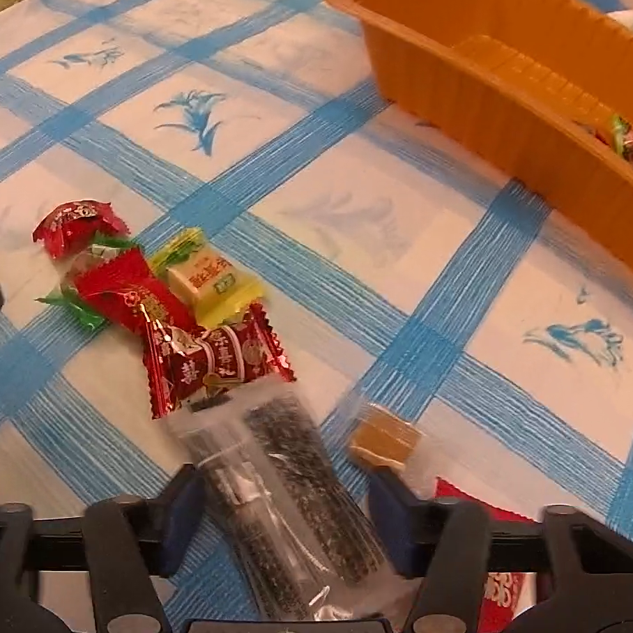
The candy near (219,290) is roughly 0.024 m across.
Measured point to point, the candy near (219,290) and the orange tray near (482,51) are 0.310 m apart.
